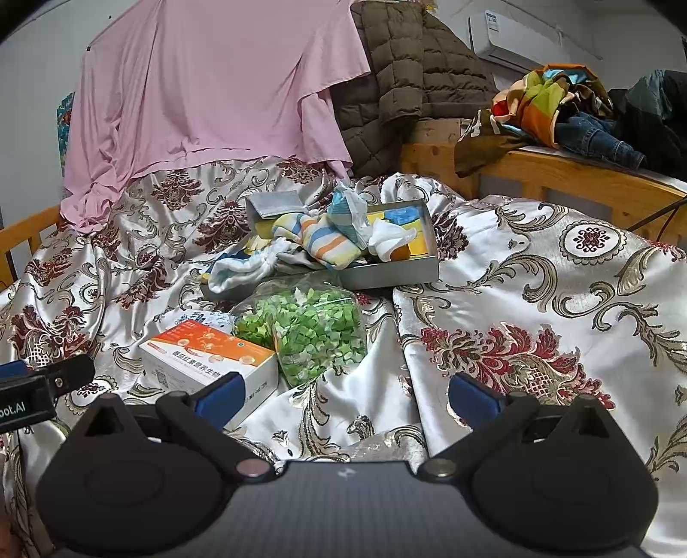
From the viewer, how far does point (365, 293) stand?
1.356 ft

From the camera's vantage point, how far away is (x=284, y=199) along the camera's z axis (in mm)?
443

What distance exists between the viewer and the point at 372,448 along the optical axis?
0.721ft

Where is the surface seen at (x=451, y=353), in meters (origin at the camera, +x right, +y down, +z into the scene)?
(0.101, 0.054, 0.295)

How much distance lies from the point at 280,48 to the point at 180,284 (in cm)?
106.5

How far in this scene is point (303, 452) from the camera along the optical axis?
0.23 meters

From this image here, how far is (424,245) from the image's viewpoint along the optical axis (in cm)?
47.3

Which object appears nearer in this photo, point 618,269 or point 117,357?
point 618,269

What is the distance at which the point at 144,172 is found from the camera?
31.48 inches

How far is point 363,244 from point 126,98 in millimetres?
1209

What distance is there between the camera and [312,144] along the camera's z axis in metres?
0.89

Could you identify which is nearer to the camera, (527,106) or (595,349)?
(595,349)

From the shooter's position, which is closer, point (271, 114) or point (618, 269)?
point (618, 269)

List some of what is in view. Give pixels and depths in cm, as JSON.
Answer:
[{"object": "socks", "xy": [318, 241], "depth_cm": 37.9}, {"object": "grey tray", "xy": [391, 275], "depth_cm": 39.1}, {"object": "patterned bedspread", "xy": [537, 275], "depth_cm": 33.2}]

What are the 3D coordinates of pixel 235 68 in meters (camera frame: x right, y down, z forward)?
(-0.430, -0.886, 0.937)

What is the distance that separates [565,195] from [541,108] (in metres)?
0.17

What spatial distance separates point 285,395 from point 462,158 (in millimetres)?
595

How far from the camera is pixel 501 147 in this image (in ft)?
1.66
